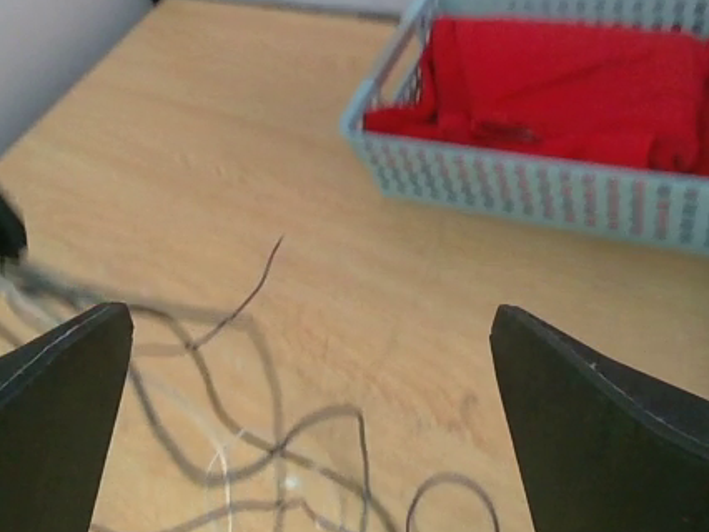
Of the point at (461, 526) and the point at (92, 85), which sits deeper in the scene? The point at (92, 85)
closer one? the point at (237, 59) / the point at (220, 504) The point at (220, 504)
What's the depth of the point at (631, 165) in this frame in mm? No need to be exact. 401 millimetres
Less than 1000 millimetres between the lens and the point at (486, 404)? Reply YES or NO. YES
